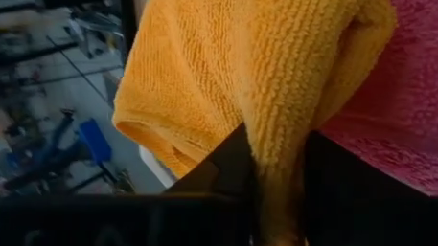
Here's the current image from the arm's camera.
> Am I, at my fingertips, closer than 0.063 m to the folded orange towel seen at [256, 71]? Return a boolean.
true
